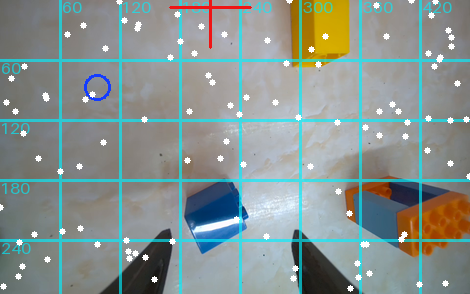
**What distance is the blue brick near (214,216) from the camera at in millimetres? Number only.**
121

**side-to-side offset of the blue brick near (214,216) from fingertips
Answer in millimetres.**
13 left

